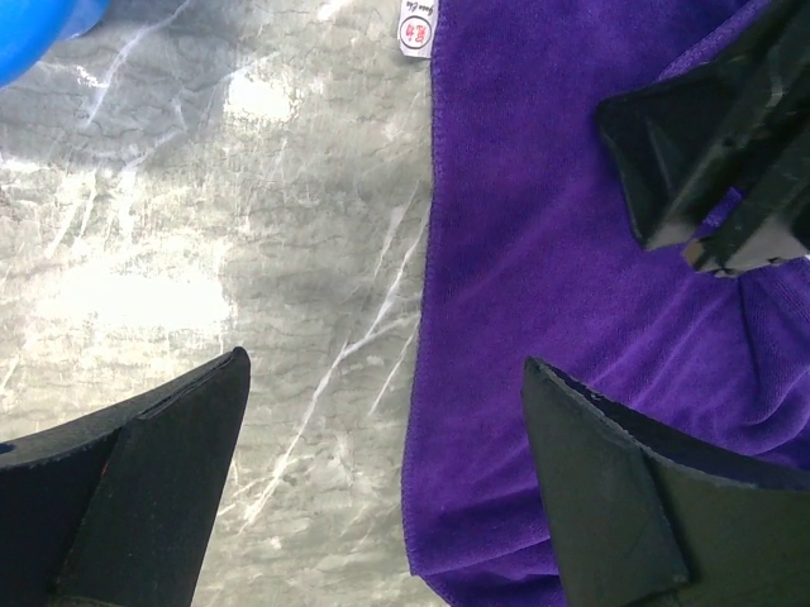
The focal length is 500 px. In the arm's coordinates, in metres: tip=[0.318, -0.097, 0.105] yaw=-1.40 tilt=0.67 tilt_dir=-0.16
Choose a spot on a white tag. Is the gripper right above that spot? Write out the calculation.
White tag: pixel (420, 25)
Spot straight below the gripper: (342, 295)
Error right in the image ≈ 0.035 m
Error up in the image ≈ 0.119 m
Image right, in the arm's axes = (cos(yaw), sin(yaw)) = (cos(-1.40), sin(-1.40)) = (0.170, -0.985)
Image up, in the arm's axes = (-sin(yaw), cos(yaw)) = (0.985, 0.170)
Move = error right * image right + error up * image up = 0.035 * (0.170, -0.985) + 0.119 * (0.985, 0.170) = (0.123, -0.014) m
Target = tip + move = (0.318, -0.097) + (0.123, -0.014) = (0.441, -0.111) m
Distance to move = sqrt(0.123^2 + (-0.014)^2) = 0.124 m
Lined up (within 0.02 m)? 0.124 >= 0.02, so no
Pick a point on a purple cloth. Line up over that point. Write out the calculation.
Purple cloth: pixel (538, 271)
Spot straight below the gripper: (342, 295)
Error right in the image ≈ 0.100 m
Error up in the image ≈ 0.010 m
Image right, in the arm's axes = (cos(yaw), sin(yaw)) = (cos(-1.40), sin(-1.40)) = (0.170, -0.985)
Image up, in the arm's axes = (-sin(yaw), cos(yaw)) = (0.985, 0.170)
Move = error right * image right + error up * image up = 0.100 * (0.170, -0.985) + 0.010 * (0.985, 0.170) = (0.027, -0.097) m
Target = tip + move = (0.318, -0.097) + (0.027, -0.097) = (0.345, -0.194) m
Distance to move = sqrt(0.027^2 + (-0.097)^2) = 0.101 m
Lined up to begin with (within 0.02 m)? 0.101 >= 0.02, so no
